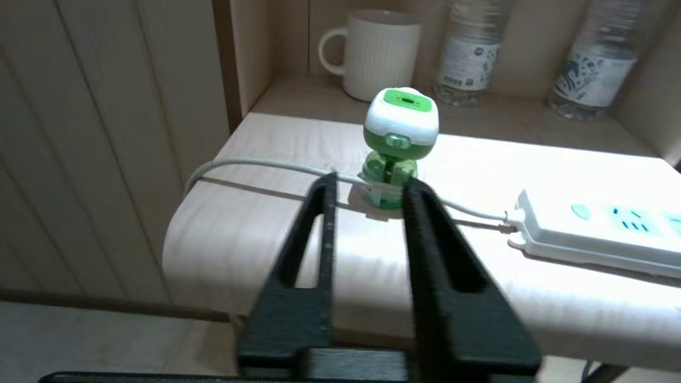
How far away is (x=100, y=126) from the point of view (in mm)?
618

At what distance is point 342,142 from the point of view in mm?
354

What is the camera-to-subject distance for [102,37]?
0.521m

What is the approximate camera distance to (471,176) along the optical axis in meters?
0.321

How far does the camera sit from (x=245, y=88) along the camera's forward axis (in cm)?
37.3

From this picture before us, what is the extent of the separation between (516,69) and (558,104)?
7.3cm

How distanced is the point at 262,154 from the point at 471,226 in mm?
192

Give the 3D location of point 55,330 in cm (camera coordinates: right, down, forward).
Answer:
(-75.7, 35.3, 91.0)

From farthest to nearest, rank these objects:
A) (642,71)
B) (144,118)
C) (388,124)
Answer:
(144,118) → (642,71) → (388,124)

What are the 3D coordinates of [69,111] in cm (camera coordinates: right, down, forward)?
(-48.1, -15.1, 60.7)

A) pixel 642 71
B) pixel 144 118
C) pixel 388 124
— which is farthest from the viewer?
pixel 144 118

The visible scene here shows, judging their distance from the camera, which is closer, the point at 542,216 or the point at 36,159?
the point at 542,216

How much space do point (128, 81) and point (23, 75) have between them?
182mm

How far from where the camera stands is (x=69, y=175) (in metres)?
0.698

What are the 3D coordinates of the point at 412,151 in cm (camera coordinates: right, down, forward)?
(4.8, -3.1, 23.3)

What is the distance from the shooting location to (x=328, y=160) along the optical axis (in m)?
0.323

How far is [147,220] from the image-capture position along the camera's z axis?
0.765 m

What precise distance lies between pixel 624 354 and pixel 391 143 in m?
0.216

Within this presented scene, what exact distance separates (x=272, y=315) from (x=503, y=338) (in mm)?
48

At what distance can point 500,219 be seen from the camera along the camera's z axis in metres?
0.259

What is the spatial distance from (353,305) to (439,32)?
37.8 centimetres

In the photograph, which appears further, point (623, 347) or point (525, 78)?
point (525, 78)

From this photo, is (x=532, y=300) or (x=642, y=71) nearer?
(x=532, y=300)
